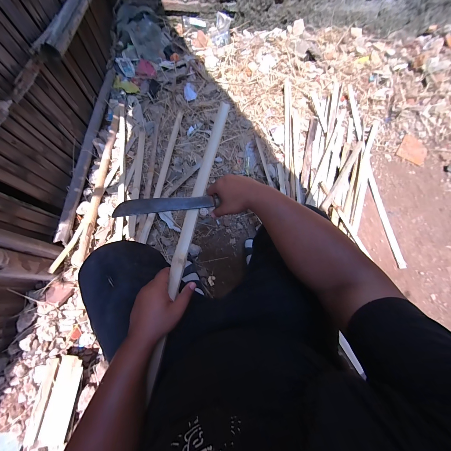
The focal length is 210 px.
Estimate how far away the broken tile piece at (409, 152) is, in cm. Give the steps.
Edges: (400, 144), (426, 156)
Actual size ~ 14.8 cm
Size in pixels = sqrt((426 - 400)**2 + (156 - 144)**2) = 29 px
Distance = focal length * actual size / size in pixels = 210 * 14.8 / 29 = 107.2 cm
